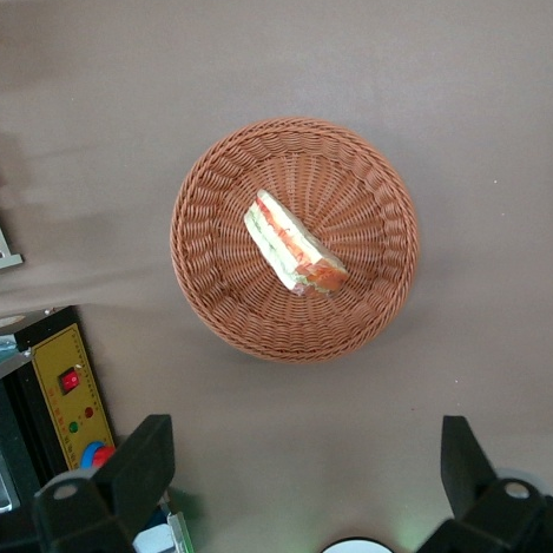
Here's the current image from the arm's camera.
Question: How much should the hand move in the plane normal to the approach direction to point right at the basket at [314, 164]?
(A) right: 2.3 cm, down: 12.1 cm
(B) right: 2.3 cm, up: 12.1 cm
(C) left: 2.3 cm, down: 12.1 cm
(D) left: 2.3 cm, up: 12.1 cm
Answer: D

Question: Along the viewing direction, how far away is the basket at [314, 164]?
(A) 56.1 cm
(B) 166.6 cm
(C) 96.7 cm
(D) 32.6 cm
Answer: A

